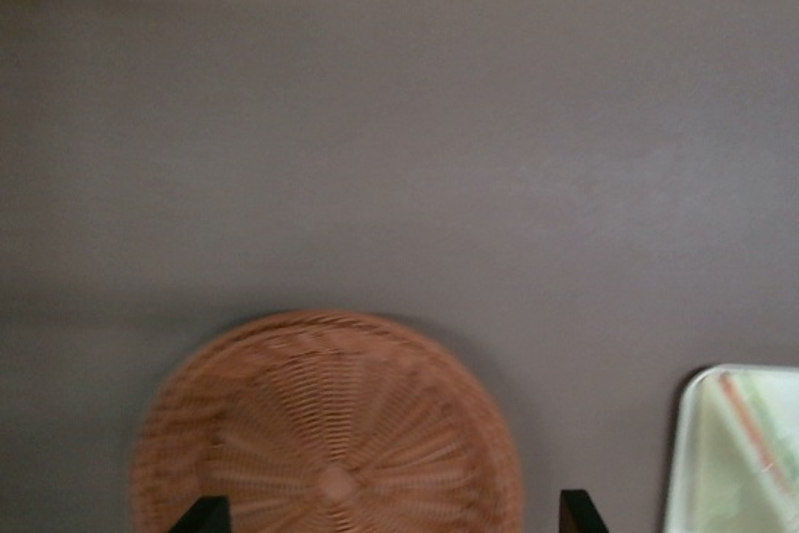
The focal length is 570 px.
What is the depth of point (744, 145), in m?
0.456
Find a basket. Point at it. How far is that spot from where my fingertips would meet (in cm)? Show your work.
Where the fingertips would meet: pixel (430, 489), depth ~ 16.3 cm
Basket: pixel (359, 453), depth ~ 46.4 cm
Forward = object depth - fingertip depth = 46.4 - 16.3 = 30.1 cm
Right of the fingertips ~ -8.0 cm
Down from the fingertips ~ 6.7 cm
Total distance = sqrt(forward**2 + right**2 + down**2) = sqrt(30.1**2 + (-8.0)**2 + 6.7**2) = 31.9 cm
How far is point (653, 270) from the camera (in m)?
0.467
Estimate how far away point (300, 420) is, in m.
0.461
